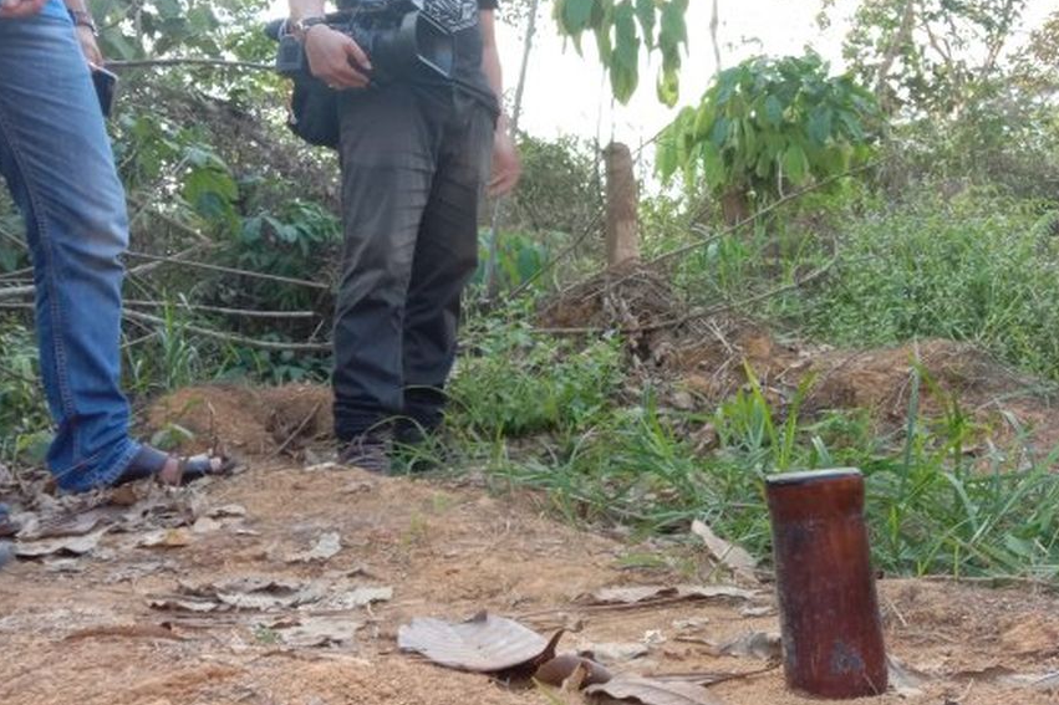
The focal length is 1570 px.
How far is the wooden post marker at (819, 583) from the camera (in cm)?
187.8
